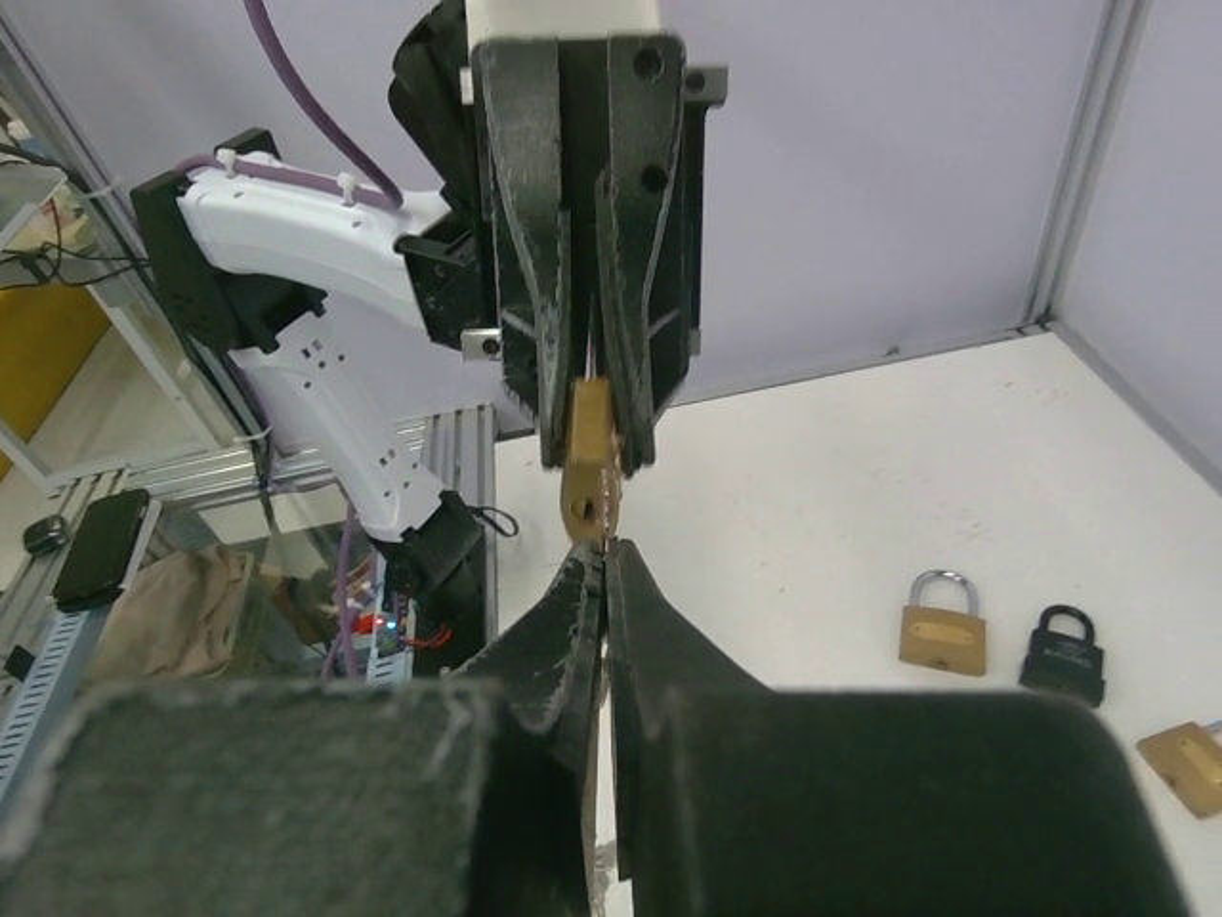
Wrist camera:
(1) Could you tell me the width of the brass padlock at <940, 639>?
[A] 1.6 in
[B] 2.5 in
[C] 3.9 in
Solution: B
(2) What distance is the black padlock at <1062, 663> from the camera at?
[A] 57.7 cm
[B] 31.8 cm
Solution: A
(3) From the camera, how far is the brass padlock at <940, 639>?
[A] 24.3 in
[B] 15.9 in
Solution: A
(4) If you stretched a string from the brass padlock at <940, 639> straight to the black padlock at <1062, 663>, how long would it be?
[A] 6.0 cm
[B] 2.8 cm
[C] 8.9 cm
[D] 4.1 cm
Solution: C
